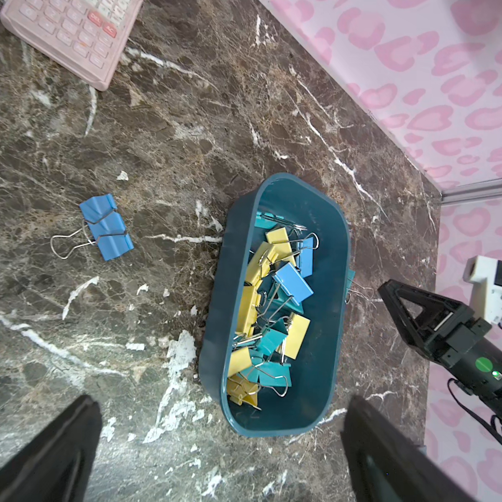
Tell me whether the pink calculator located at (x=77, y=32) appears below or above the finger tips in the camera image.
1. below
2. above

2

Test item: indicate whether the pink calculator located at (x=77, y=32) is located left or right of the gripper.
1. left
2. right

1

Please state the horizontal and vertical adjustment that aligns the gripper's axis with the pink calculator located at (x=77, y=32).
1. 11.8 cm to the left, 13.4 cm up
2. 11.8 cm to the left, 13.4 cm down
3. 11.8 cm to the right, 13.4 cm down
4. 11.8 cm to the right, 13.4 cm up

1

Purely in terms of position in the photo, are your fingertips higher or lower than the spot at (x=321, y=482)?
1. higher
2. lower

1

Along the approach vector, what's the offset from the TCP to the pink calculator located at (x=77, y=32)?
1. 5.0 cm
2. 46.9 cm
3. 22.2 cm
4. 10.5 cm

3

